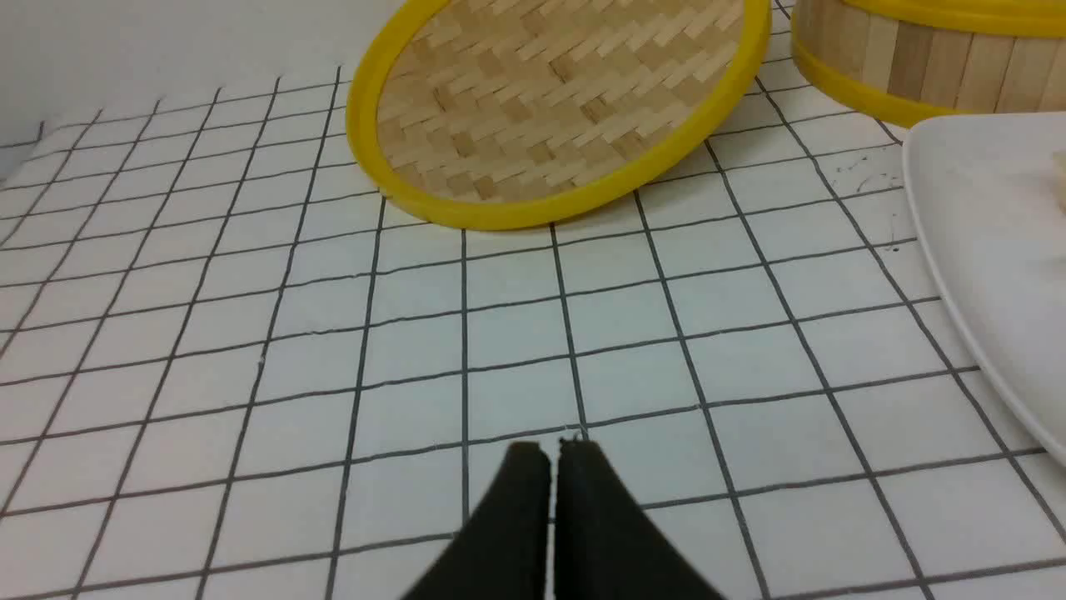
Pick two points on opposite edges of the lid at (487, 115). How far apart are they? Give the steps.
Real span ≈ 21.7 cm
Edge pixels: (346, 115), (728, 115)
Span in the image = 728 - 346 = 382 px
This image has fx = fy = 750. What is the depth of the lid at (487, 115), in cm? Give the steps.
Depth = focal length × real span / span in the image = 750 × 21.7 / 382 = 42.6 cm
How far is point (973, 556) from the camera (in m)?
0.239
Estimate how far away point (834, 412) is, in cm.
28.5
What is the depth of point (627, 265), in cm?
36.2
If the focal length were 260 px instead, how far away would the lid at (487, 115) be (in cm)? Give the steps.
Depth = focal length × real span / span in the image = 260 × 21.7 / 382 = 14.8 cm
